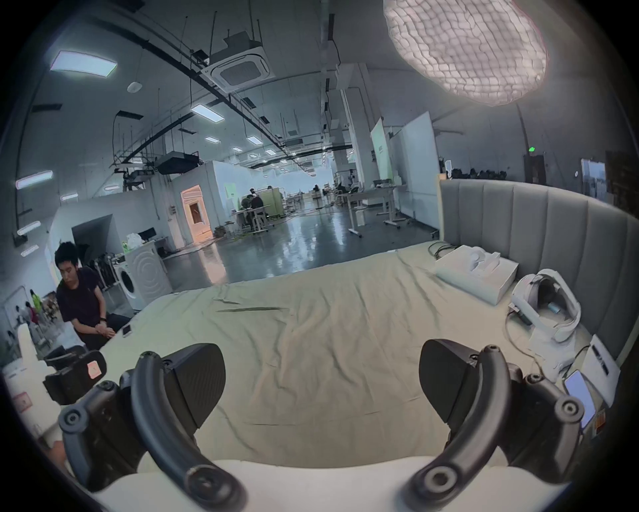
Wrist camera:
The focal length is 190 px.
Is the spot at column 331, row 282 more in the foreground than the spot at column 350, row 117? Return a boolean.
True
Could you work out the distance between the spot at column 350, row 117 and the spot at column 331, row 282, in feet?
20.2 ft.
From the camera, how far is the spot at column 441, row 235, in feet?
3.2 ft.
